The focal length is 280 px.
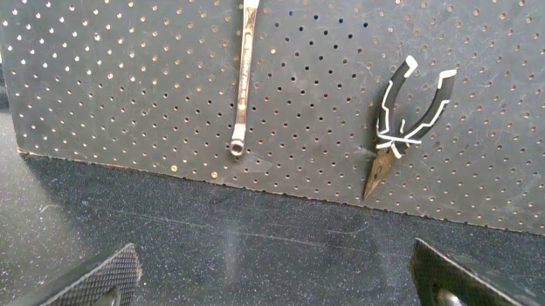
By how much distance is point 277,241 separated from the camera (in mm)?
297

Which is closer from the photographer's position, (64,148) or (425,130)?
(425,130)

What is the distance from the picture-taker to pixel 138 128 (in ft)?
1.13

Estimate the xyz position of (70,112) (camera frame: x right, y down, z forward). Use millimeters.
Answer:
(-248, -50, 341)

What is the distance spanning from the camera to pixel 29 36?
0.31m

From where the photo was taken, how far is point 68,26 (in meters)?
0.31

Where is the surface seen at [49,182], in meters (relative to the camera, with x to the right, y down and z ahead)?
(-0.263, 0.035, 0.326)

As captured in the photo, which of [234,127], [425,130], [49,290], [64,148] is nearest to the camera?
[49,290]

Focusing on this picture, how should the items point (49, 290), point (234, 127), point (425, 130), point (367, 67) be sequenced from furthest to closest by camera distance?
point (234, 127) > point (367, 67) > point (425, 130) > point (49, 290)

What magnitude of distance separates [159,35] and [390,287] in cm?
34.8

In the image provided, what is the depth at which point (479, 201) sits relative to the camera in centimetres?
34.9

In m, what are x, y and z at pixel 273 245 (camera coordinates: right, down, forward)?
(0.001, 0.095, 0.291)

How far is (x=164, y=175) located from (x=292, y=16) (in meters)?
0.25

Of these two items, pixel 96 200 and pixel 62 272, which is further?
pixel 96 200

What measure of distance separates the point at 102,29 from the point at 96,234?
0.719 ft

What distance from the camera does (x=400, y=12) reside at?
28.3cm

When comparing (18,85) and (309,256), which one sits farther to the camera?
(18,85)

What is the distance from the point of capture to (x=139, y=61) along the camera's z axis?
0.32 meters

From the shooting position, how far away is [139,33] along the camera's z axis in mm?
305

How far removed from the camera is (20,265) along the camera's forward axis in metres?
0.24

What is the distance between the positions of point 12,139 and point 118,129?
18.0cm

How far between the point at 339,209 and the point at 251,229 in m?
0.12

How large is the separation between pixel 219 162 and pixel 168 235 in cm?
10.7
